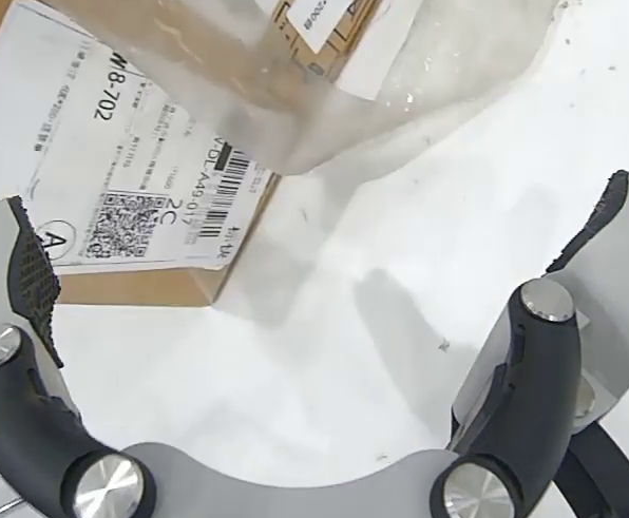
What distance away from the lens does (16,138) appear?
14.3 centimetres

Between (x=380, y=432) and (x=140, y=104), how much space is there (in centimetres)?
14.4

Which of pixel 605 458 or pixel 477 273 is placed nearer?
pixel 605 458

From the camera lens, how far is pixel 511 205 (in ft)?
0.596

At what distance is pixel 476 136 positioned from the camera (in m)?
0.190

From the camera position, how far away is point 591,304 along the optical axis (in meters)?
0.088

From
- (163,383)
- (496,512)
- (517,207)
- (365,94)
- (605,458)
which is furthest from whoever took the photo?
(163,383)

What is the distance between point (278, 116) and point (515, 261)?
0.105 metres

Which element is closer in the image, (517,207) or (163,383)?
(517,207)

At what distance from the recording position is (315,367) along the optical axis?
0.217 meters

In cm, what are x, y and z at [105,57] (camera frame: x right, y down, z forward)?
(-6.5, -6.0, 14.5)

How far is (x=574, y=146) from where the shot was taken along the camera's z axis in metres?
0.172

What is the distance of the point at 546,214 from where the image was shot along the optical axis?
17.6cm

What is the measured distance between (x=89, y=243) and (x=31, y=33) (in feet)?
0.252

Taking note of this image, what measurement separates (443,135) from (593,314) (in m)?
0.124

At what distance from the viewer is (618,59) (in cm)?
16.5

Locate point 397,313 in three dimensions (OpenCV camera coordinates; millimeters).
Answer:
(29, 21, 200)

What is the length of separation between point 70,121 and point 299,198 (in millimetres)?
104

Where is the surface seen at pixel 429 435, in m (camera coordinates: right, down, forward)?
(0.038, 0.061, 0.191)

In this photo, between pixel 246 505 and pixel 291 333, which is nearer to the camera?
pixel 246 505

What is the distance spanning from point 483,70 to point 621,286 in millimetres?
129

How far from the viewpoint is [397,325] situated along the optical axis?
0.656ft

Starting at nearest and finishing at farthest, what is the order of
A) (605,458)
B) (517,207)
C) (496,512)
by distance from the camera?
(496,512)
(605,458)
(517,207)
